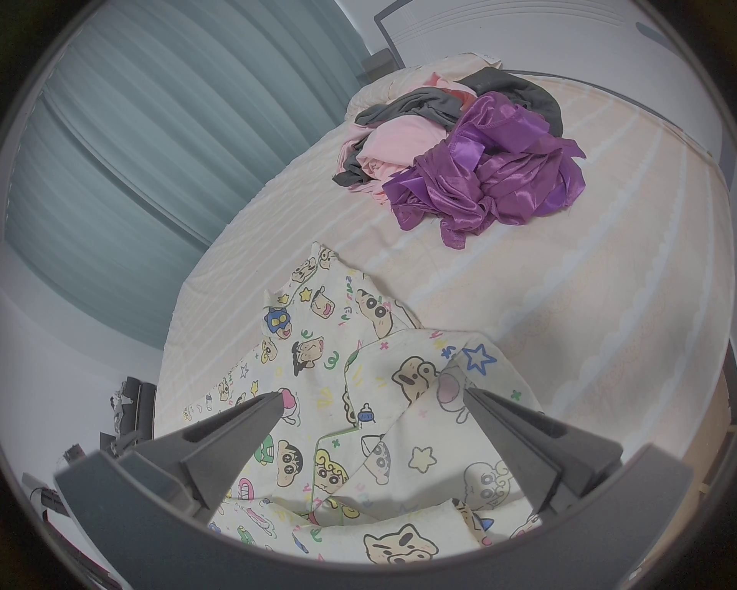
Figure out the depth difference between the spot at pixel [249, 213] and the closer spot at pixel [382, 311]
(Unit: m) Number only.
0.61

How far off is the spot at pixel [282, 276] from whoever took this picture, in m? Number only.
0.36

closer one? the spot at pixel [302, 227] / the spot at pixel [361, 244]
spot at pixel [361, 244]

Tell me by how much the spot at pixel [238, 239] is farther from the camera than the spot at pixel [317, 247]. (Unit: m) Number only.
0.35

